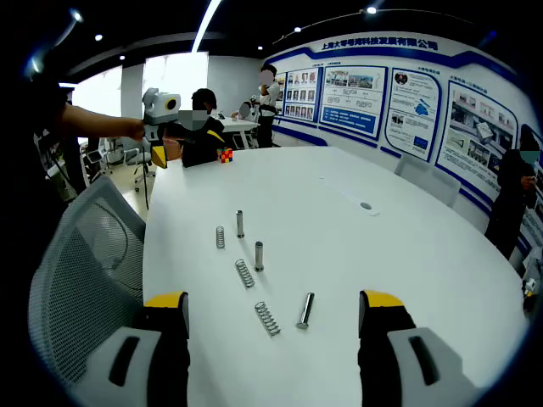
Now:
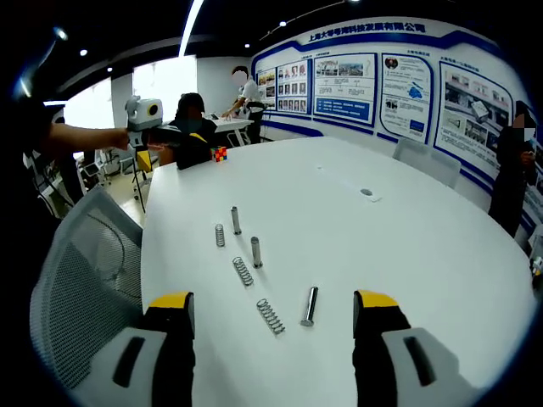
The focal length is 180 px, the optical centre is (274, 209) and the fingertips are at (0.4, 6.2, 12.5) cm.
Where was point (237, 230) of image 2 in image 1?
[240, 233]
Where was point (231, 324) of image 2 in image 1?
[229, 324]
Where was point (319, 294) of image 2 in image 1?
[315, 300]
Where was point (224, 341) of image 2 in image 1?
[221, 340]
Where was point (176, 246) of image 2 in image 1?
[179, 244]
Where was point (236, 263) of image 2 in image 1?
[238, 265]
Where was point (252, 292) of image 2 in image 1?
[252, 294]
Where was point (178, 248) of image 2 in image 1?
[181, 246]
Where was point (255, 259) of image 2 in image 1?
[257, 263]
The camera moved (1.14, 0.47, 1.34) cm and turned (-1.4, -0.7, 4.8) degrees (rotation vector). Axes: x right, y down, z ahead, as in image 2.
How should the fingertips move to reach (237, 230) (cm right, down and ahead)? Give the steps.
In image 1: (240, 233)
Lens distortion: small
Corrected for the turn = (240, 233) rotated by (1.4, 0.7, -4.8) degrees = (244, 231)
Parallax in x = 244 - 237 = 7 px, too small to triangulate
Estimated depth ≈ 33.9 cm
Right of the camera ≈ -7.2 cm
Down from the camera ≈ 3.9 cm
Offset = (right, down, depth) - fingertips = (-7.2, 3.9, 33.9) - (0.4, 6.2, 12.5) = (-7.6, -2.3, 21.4) cm
Is that point where the fingertips would close? no
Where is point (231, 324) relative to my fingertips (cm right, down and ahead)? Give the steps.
In image 1: (229, 324)
Lens distortion: too large to triangulate
Estimated depth ≈ 19.3 cm
Right of the camera ≈ -5.6 cm
Down from the camera ≈ 14.8 cm
Offset = (right, down, depth) - fingertips = (-5.6, 14.8, 19.3) - (0.4, 6.2, 12.5) = (-6.0, 8.6, 6.8) cm
Is that point where the fingertips would close? no
